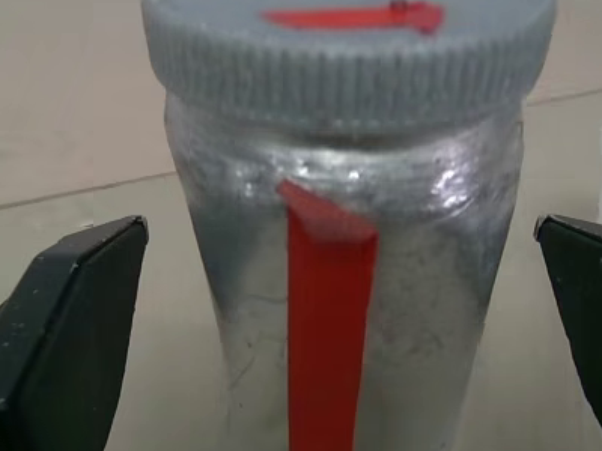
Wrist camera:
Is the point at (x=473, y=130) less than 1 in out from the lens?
No
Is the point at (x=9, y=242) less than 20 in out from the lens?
Yes
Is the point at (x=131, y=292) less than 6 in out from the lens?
Yes
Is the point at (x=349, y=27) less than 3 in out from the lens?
Yes
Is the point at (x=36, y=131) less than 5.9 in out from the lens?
No
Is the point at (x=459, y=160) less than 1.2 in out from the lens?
No
